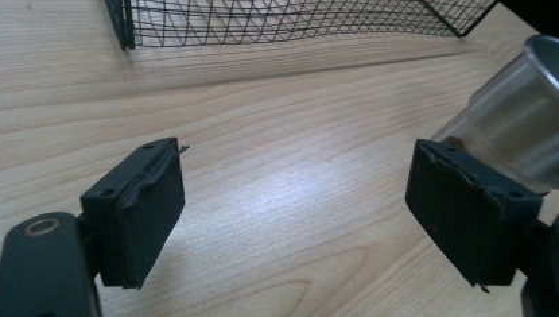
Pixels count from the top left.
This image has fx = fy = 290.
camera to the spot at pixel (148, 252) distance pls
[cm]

Approximately 7.8 cm.

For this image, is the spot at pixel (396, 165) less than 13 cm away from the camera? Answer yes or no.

No.

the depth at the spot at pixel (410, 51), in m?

Approximately 0.288 m.

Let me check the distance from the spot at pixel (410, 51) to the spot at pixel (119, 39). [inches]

Approximately 10.1 in.

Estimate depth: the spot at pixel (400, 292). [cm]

Approximately 14.4 cm.

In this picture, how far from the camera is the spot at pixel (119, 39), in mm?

Approximately 177 mm.

